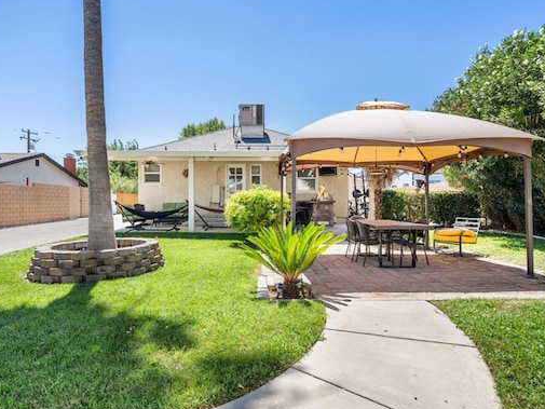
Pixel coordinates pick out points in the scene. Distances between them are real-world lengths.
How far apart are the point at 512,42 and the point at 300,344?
45.1ft

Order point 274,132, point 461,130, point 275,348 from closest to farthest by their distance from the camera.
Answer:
point 275,348
point 461,130
point 274,132

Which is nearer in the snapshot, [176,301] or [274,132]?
[176,301]

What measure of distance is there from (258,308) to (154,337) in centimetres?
136

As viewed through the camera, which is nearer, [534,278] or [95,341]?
[95,341]

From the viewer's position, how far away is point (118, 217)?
853 inches

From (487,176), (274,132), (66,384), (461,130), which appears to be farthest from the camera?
(274,132)

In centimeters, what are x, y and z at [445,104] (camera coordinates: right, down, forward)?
(754, -441, 1444)

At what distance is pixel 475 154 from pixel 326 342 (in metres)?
6.80

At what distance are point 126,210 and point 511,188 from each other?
1450cm

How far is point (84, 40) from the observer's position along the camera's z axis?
230 inches

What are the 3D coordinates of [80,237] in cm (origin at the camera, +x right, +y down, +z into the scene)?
(-668, 115, 1098)

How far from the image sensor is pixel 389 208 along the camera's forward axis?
15322 mm

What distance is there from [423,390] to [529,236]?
16.2 feet

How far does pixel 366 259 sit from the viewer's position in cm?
771

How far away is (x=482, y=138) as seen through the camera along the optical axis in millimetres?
5828

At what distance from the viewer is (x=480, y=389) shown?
102 inches

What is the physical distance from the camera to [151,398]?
7.49ft

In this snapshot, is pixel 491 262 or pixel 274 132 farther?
pixel 274 132

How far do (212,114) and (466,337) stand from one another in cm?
4001

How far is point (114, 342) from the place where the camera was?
123 inches

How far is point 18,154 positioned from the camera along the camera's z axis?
917 inches

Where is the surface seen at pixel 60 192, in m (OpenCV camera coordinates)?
(-13.67, -0.78, 20.33)
